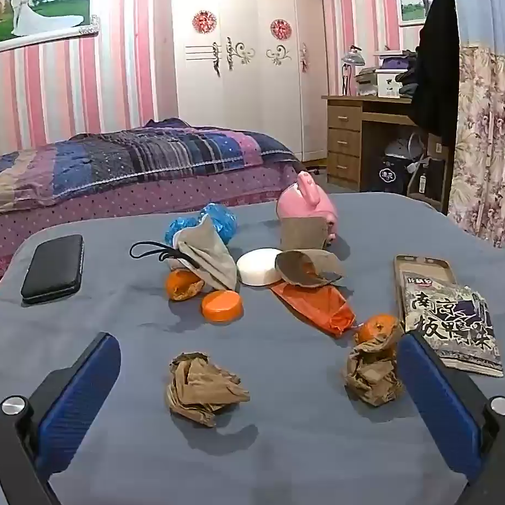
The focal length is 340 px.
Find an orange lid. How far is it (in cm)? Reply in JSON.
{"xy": [221, 306], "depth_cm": 31.8}
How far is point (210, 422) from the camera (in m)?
0.198
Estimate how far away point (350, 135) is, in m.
2.449
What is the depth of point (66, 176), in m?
1.073
